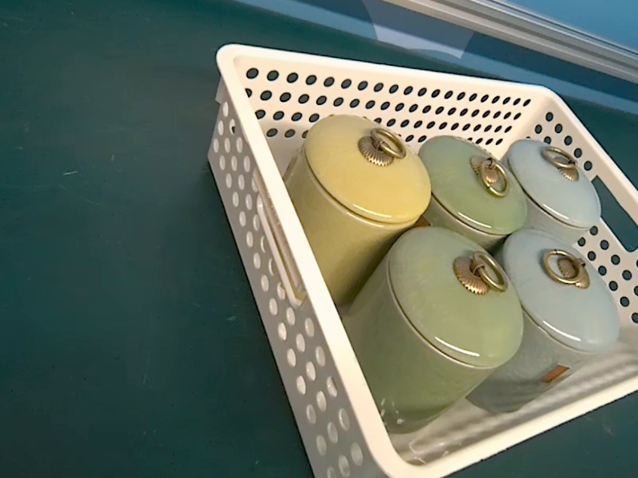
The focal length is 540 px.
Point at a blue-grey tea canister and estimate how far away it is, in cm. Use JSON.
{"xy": [569, 304], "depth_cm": 28.7}
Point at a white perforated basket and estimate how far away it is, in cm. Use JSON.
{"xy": [280, 90], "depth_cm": 36.2}
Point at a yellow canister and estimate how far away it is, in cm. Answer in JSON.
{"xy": [360, 190], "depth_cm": 28.1}
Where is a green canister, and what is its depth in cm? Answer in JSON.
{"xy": [435, 317], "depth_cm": 24.8}
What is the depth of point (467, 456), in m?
0.222
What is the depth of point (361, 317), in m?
0.284
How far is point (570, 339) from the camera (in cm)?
28.3
